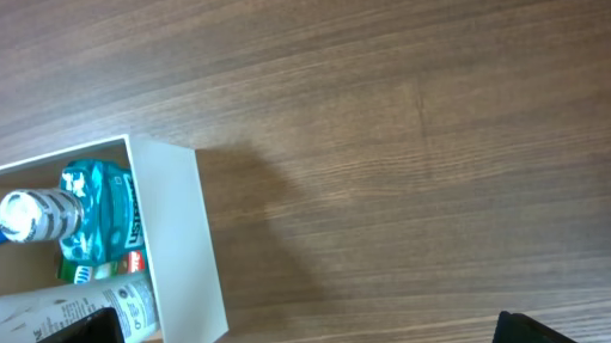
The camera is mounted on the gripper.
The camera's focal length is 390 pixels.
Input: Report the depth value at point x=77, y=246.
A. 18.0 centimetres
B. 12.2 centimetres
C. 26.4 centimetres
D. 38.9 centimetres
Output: C
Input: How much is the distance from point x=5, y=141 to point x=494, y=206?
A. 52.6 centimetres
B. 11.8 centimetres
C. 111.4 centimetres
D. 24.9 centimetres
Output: A
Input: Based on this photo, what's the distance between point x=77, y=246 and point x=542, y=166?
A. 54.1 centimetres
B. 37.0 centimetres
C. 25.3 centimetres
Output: B
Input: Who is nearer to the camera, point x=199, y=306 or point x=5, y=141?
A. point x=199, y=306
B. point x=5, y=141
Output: A
